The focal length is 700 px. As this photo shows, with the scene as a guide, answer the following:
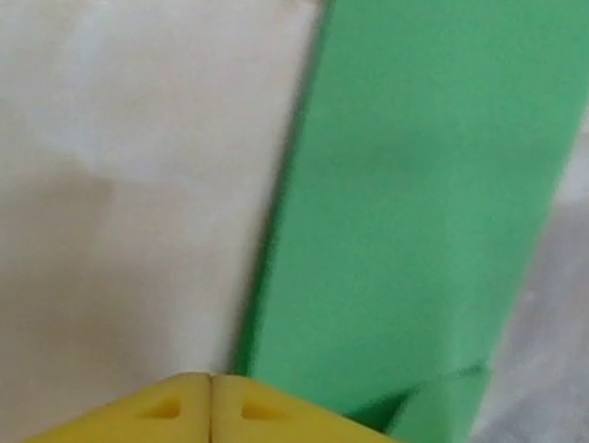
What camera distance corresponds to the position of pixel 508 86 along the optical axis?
0.459ft

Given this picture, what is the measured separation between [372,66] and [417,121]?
0.062 ft

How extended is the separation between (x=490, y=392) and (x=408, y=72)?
0.116 m

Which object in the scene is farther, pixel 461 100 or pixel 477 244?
pixel 477 244

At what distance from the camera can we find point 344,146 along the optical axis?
0.109 metres

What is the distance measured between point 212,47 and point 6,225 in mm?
32

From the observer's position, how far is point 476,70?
12.9 centimetres

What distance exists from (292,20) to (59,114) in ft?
0.114

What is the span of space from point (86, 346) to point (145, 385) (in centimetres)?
1.4

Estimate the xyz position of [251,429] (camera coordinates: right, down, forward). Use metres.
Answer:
(-0.005, 0.022, 0.077)

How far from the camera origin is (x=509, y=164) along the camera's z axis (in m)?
0.154

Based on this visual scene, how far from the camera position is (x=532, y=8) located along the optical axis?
0.136 metres

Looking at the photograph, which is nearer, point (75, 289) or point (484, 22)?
point (75, 289)

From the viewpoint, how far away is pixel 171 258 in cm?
9.2

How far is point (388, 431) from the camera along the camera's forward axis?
15.8cm

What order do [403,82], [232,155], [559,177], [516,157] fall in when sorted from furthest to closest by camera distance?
[559,177] > [516,157] > [403,82] > [232,155]

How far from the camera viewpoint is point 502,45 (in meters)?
0.133

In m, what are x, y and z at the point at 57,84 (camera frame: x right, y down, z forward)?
(-0.025, -0.014, 0.070)

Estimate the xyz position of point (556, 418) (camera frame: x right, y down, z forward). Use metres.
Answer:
(0.088, 0.067, 0.258)

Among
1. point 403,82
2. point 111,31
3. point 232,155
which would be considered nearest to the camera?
point 111,31

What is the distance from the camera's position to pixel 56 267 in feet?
0.259

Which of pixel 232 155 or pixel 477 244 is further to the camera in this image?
pixel 477 244
